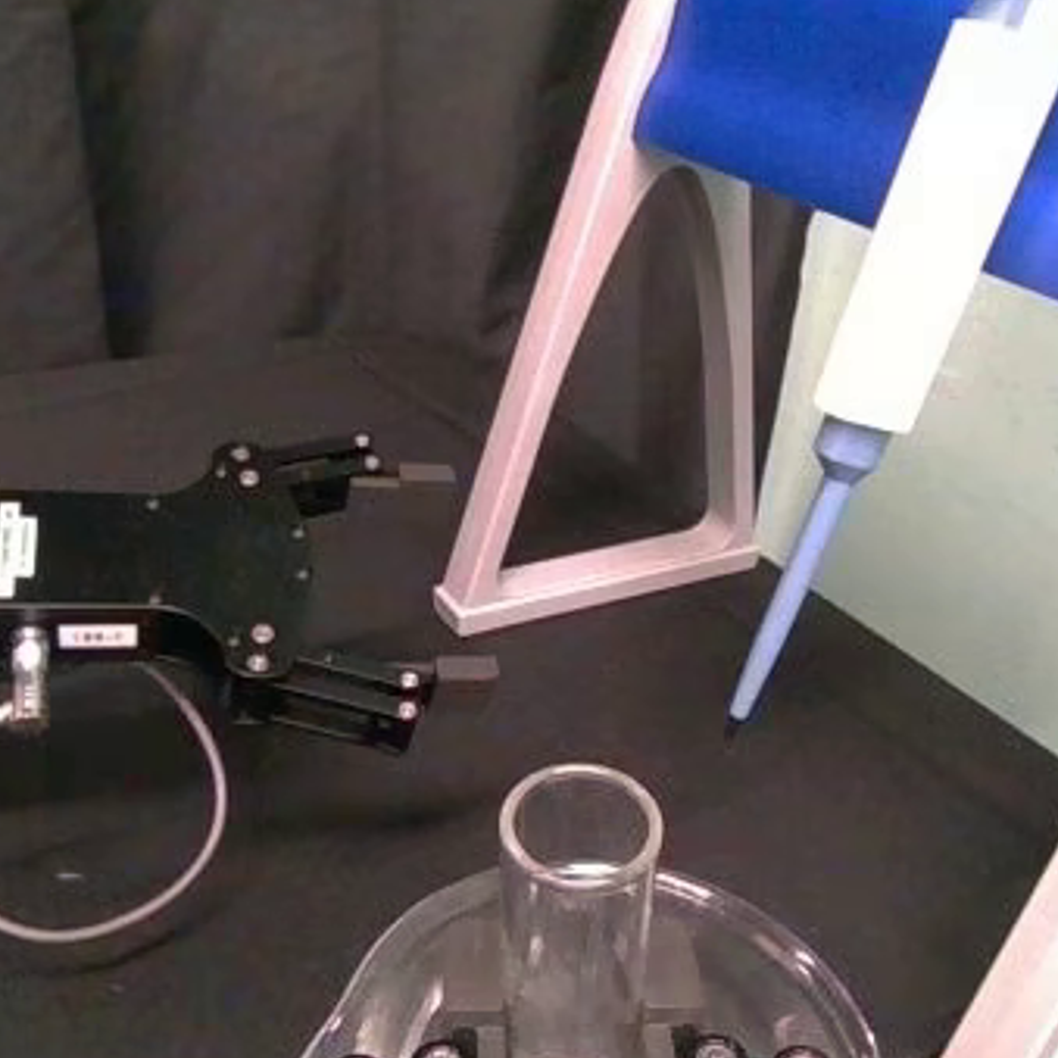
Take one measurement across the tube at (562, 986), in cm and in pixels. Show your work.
Actual size ≈ 1.6 cm
Edges: (504, 986), (644, 986)
Size in the image = 644 - 504 = 140 px
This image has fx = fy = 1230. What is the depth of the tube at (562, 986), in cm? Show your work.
Depth = focal length * actual size / size in the image = 1230 * 1.6 / 140 = 14.1 cm
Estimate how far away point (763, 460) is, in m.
0.927
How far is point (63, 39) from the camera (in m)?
0.646
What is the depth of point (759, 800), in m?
0.446
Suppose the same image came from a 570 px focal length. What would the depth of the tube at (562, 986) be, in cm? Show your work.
Depth = focal length * actual size / size in the image = 570 * 1.6 / 140 = 6.5 cm
